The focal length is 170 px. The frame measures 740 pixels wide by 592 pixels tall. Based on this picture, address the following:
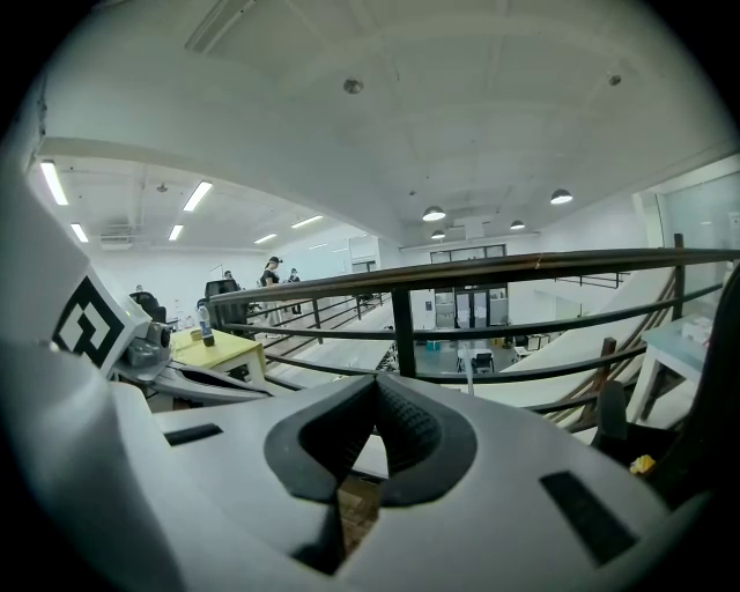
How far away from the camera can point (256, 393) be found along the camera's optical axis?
5.02 inches

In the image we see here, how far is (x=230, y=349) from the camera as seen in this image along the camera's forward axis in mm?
664

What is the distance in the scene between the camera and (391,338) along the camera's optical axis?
24.56 inches

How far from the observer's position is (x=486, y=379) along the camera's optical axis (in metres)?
0.52

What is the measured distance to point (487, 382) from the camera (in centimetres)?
51.7

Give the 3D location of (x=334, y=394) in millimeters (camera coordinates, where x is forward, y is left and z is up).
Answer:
(75, 19, -50)

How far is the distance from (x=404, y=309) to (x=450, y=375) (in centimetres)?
31.1

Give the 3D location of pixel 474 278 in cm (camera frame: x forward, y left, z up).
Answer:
(48.3, -29.8, 3.7)

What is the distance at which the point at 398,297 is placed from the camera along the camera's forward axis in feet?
1.92

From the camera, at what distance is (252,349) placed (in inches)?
28.31

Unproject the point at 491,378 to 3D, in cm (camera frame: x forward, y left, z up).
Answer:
(51.2, -41.1, -31.2)

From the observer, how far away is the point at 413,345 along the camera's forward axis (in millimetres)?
589

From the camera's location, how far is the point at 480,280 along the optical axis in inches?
18.97
